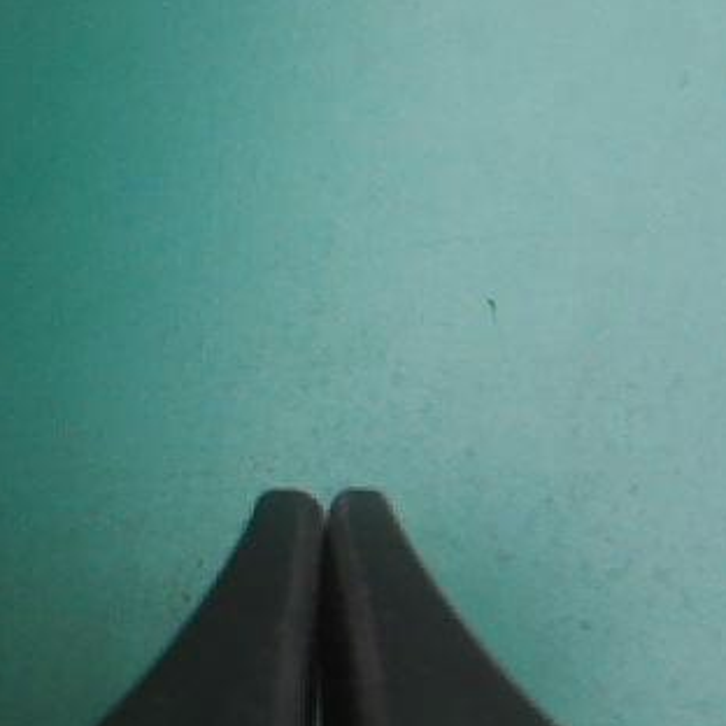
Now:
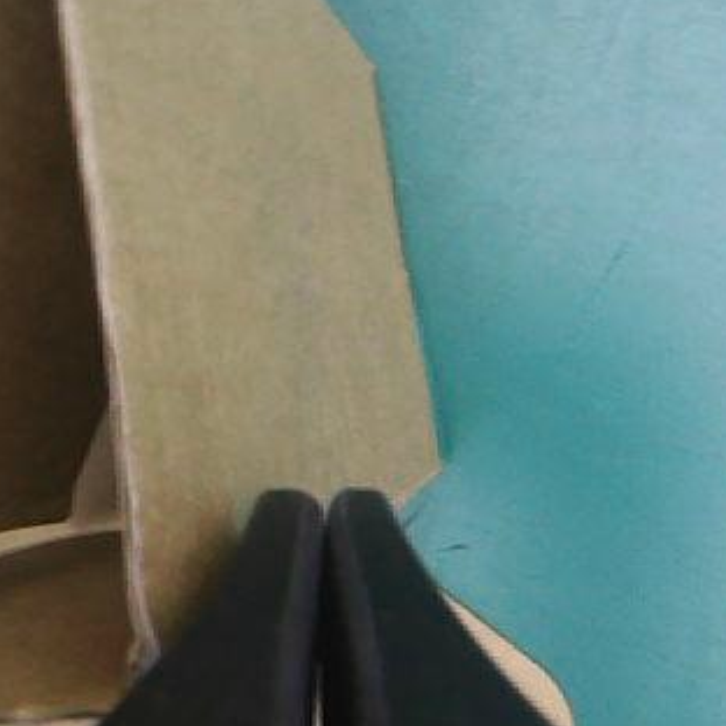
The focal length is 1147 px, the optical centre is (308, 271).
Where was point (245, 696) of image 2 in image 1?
on the gripper
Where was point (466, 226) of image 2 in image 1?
out of view
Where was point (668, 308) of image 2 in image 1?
out of view
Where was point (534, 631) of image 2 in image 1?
out of view
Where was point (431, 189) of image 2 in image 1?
out of view
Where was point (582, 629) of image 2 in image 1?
out of view
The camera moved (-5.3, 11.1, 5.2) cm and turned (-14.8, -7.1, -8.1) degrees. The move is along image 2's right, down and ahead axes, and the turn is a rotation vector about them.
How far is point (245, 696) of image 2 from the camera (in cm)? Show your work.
In image 1: it moves with the camera, so can't triangulate
Depth by eye ≈ 8.0 cm
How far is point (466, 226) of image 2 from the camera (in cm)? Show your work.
In image 1: out of view, so can't triangulate
Depth by eye ≈ 27.9 cm
